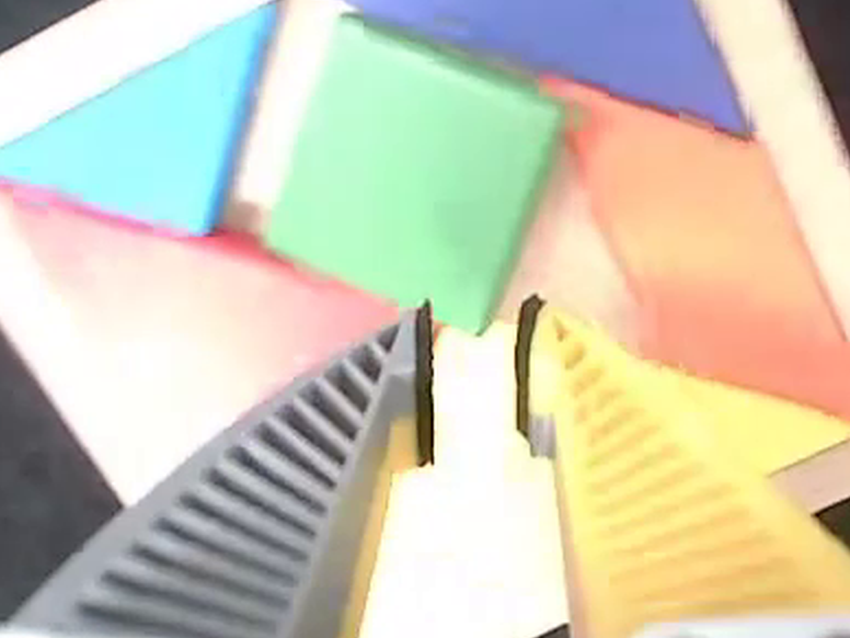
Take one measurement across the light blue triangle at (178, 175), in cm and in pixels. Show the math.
Physical span ≈ 2.5 cm
Endpoints: (125, 79), (209, 231)
Apparent span = √((209 - 125)² + (231 - 79)²) = 174 px
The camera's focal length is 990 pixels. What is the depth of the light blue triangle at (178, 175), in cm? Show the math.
Depth = focal length · physical span / apparent span = 990 · 2.5 / 174 = 14.2 cm
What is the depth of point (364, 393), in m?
0.111
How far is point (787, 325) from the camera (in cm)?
15.6
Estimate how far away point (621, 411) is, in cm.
10.8
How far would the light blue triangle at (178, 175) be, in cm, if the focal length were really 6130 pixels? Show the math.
Depth = focal length · physical span / apparent span = 6130 · 2.5 / 174 = 88.1 cm
